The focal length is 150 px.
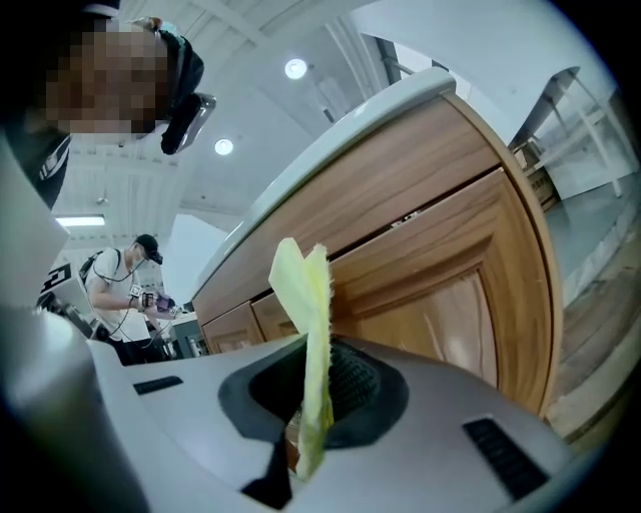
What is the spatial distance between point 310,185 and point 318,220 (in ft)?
0.11

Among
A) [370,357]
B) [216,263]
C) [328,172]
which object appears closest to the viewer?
[370,357]

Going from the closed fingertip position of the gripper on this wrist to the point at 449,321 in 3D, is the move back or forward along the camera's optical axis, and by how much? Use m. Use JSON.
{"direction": "back", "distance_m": 0.024}

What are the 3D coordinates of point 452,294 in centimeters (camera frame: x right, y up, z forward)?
(9.1, -2.4, 8.2)

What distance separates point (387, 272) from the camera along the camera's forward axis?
100 mm

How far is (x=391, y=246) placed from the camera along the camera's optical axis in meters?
0.10

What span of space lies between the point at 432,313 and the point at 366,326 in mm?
52

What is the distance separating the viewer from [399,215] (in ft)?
0.30

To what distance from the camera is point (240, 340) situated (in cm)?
21.5

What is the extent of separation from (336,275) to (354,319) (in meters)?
0.04

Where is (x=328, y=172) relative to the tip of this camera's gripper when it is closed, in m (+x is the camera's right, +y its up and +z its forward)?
(0.015, 0.126, 0.010)

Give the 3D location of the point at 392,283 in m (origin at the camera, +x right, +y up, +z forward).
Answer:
(0.051, -0.017, 0.099)

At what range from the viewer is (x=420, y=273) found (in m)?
0.09

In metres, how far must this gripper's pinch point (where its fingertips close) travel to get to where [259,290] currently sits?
0.09

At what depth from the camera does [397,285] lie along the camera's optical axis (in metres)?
0.10

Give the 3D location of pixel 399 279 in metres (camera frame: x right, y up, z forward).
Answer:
(0.055, -0.014, 0.096)

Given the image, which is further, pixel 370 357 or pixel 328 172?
pixel 328 172

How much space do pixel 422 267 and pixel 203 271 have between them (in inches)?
13.51

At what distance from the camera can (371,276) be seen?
10.6 centimetres

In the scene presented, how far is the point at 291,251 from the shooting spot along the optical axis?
4.45 inches

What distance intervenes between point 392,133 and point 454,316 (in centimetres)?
14.0

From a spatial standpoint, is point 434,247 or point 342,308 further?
point 342,308

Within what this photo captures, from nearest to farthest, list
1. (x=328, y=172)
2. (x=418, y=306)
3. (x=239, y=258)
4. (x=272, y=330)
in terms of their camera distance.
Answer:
1. (x=418, y=306)
2. (x=328, y=172)
3. (x=272, y=330)
4. (x=239, y=258)

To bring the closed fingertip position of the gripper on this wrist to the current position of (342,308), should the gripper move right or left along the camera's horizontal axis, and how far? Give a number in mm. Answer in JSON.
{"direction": "right", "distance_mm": 26}

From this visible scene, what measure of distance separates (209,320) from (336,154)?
1.225 feet

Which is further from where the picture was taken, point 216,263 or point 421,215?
point 216,263

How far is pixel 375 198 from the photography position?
0.328 ft
